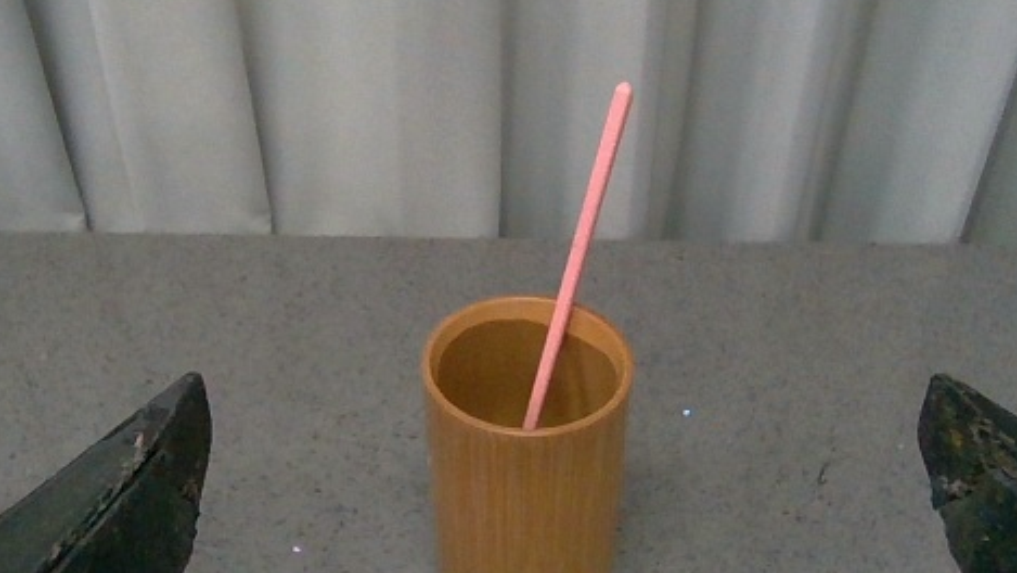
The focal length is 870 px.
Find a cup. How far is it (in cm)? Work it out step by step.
Location: (523, 498)
Edge pixels: (432, 472), (621, 472)
Size in the image = 621 - 432 = 189 px
Real size ~ 7.4 cm
Distance = focal length * real size / size in the image = 870 * 7.4 / 189 = 34.1 cm
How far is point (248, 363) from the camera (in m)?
0.527
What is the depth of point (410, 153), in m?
0.609
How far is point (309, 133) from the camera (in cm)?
63.0
